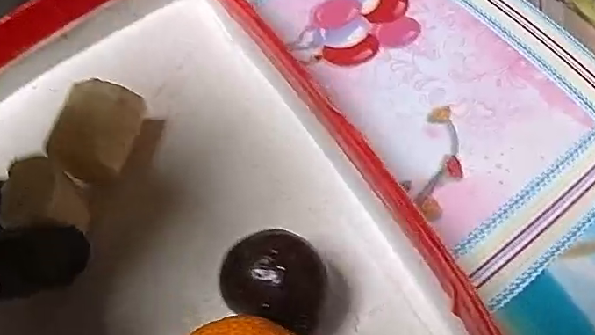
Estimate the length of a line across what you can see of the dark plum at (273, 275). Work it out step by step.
True size ≈ 2.7 cm
Endpoints: (225, 256), (325, 297)
Apparent size = √((325 − 225)² + (297 − 256)²) = 108 px
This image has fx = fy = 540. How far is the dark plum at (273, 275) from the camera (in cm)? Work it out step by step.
Depth = focal length × true size / apparent size = 540 × 2.7 / 108 = 13.5 cm
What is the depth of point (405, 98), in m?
0.17
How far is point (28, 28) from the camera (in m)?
0.19
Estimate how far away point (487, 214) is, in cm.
15.1
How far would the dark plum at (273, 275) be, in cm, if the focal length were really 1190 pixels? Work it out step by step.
Depth = focal length × true size / apparent size = 1190 × 2.7 / 108 = 29.8 cm
